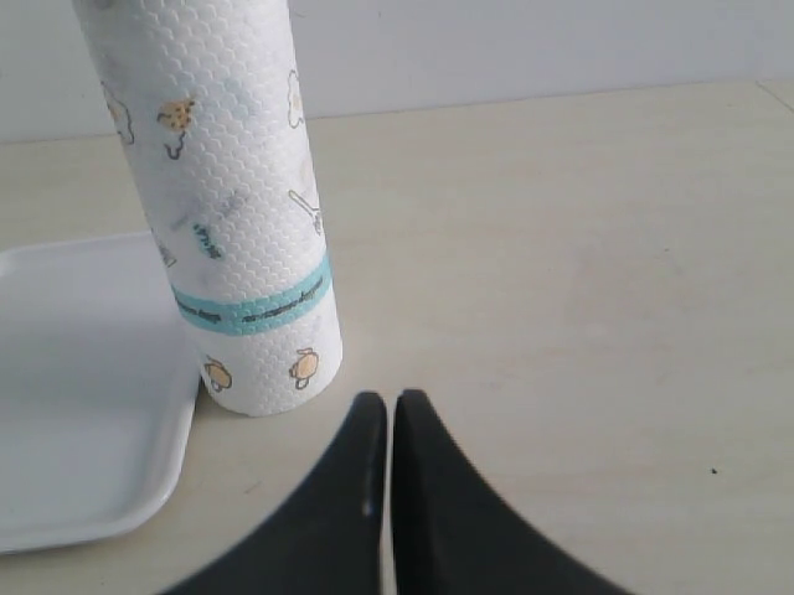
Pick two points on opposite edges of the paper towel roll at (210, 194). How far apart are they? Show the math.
Real span: about 7.9 cm
Opposite edges: (145, 217), (312, 160)
Apparent span = sqrt((312 - 145)^2 + (217 - 160)^2) = 176 px
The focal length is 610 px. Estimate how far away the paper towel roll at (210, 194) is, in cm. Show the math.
Depth = focal length * real span / apparent span = 610 * 7.9 / 176 = 27.4 cm
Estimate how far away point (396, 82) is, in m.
0.64
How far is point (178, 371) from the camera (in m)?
0.37
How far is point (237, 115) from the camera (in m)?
0.24
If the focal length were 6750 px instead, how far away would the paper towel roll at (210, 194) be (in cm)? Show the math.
Depth = focal length * real span / apparent span = 6750 * 7.9 / 176 = 303.0 cm
